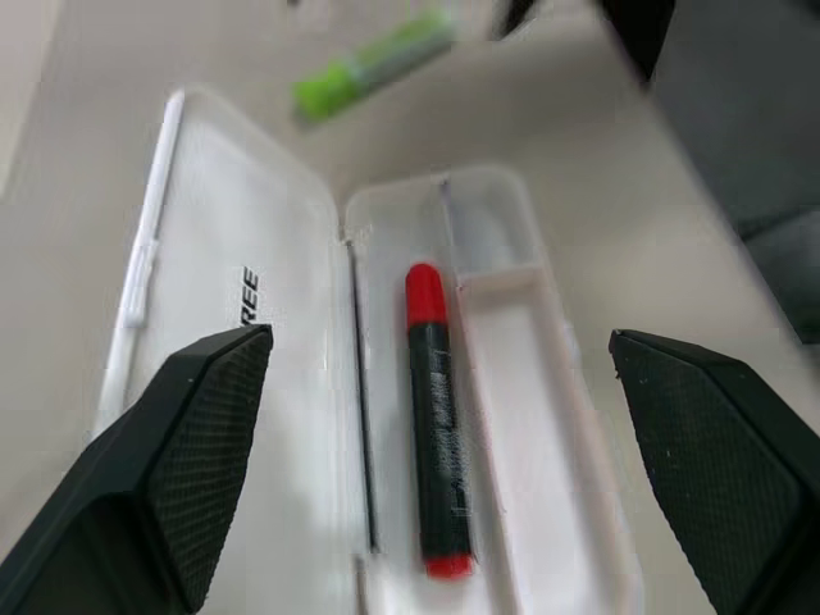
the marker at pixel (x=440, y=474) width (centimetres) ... 1.6
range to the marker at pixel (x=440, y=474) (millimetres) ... 179
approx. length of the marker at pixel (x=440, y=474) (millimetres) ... 124
